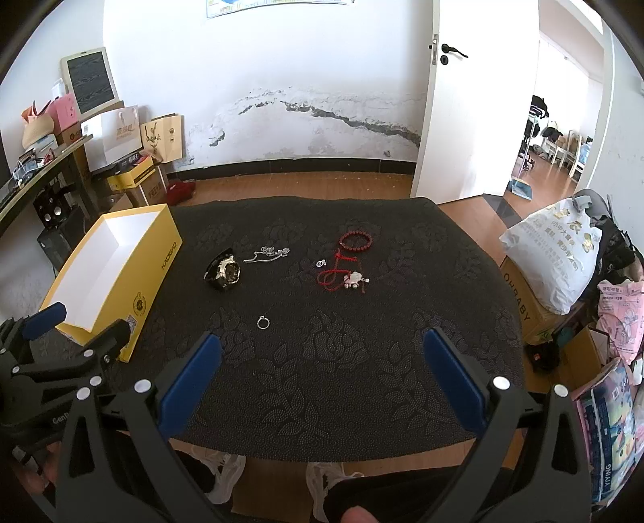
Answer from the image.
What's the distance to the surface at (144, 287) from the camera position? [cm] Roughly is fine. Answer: 36 cm
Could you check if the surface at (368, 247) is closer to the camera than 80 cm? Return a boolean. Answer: true
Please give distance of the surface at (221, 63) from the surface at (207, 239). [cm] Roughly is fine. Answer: 144 cm
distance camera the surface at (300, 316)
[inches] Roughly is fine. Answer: 15 in
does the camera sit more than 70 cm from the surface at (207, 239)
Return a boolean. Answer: false
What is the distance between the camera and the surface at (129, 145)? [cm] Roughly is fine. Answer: 115 cm
